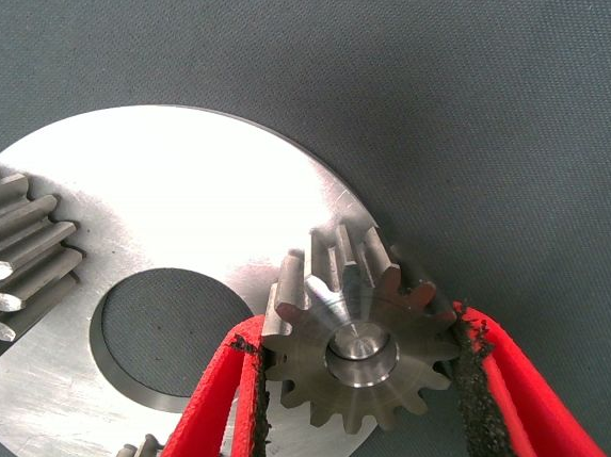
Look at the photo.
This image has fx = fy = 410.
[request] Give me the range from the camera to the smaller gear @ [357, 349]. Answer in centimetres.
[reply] ~9.0 cm
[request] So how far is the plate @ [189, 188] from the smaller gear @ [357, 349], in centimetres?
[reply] ~5.9 cm
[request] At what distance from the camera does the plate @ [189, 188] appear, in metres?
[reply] ~0.108 m
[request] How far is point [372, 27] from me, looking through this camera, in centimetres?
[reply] ~10.2 cm
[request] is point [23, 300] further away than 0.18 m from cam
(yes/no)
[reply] No
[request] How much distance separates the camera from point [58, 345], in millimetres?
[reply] ~124 mm
